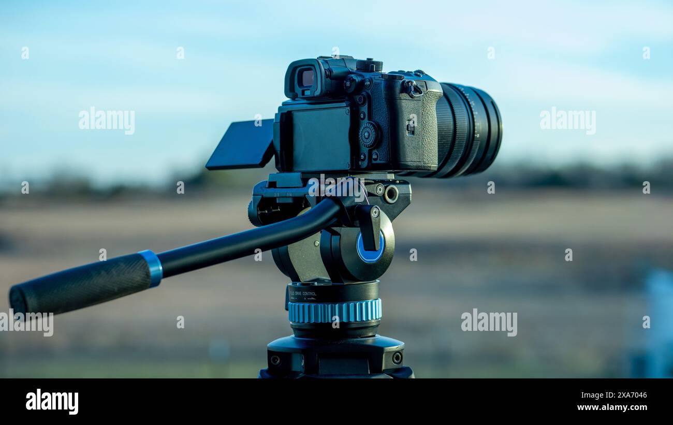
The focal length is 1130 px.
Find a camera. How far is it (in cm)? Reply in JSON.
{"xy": [367, 123], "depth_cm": 87.4}
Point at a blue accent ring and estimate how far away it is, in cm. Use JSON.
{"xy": [334, 311], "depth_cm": 87.9}
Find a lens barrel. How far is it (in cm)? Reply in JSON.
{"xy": [465, 132], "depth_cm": 97.8}
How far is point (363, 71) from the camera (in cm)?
91.4
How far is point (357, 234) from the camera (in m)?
0.873
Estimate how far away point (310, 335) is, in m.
0.892
